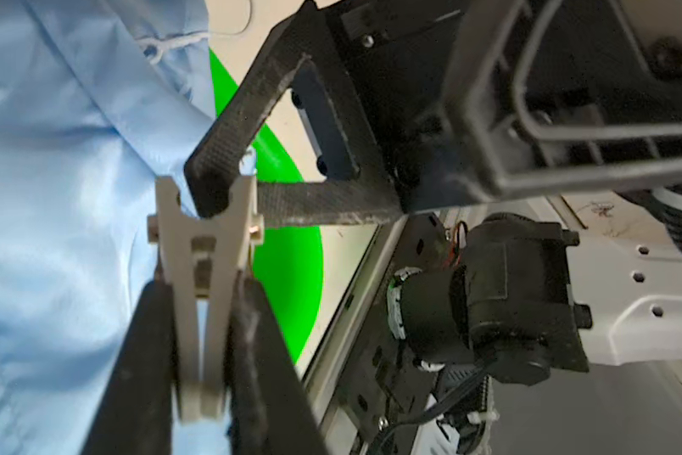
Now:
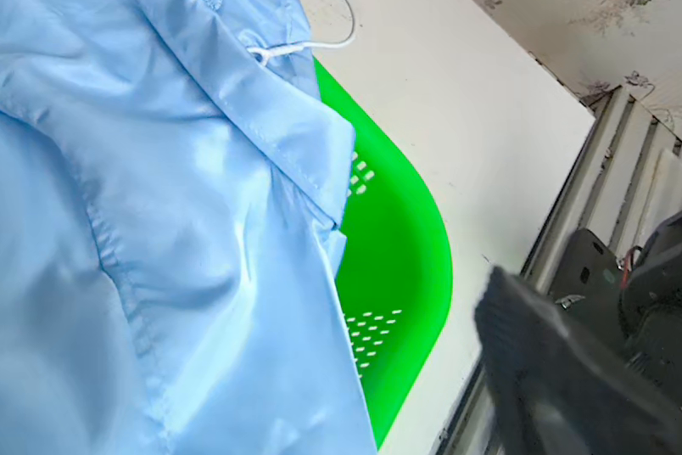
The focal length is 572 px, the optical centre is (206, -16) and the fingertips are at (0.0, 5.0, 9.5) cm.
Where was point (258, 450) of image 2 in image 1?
out of view
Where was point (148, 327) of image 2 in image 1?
[18, 421]
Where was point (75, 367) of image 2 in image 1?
out of view
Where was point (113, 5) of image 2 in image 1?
out of view
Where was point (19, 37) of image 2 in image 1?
out of view
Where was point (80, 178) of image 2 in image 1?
out of view
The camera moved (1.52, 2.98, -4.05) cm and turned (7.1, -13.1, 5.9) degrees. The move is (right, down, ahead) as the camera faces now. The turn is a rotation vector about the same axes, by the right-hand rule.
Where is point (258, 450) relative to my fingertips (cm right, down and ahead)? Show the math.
In image 1: out of view, so can't triangulate
Depth ≈ 19.1 cm
Right of the camera ≈ 1.7 cm
Down from the camera ≈ 14.6 cm
From the fingertips = (right, down, depth) − fingertips = (1.7, 14.6, 19.1) − (0.0, 5.0, 9.5) = (1.7, 9.6, 9.6) cm
Is that point where the fingertips would close? no
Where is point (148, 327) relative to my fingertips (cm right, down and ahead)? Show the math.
In image 1: (18, 421)
Lens distortion: small
With the camera's turn undone = (18, 421) rotated by (-7.1, 13.1, -5.9) degrees = (194, 536)
Parallax in y = 536 − 327 = 209 px
Pixels from centre = 536 − (-16) = 552 px
Depth = (focal length × move down − pixels from centre × move ahead) / parallax = (572 × 2.98 − 552 × (-4.05)) / 209 = (1704.56 − (-2235.6)) / 209 = 3940.16 / 209 = 18.9 cm
Right of the camera ≈ -1.9 cm
Down from the camera ≈ 10.6 cm
From the fingertips = (right, down, depth) − fingertips = (-1.9, 10.6, 18.9) − (0.0, 5.0, 9.5) = (-1.9, 5.6, 9.4) cm
Is that point where the fingertips would close? no
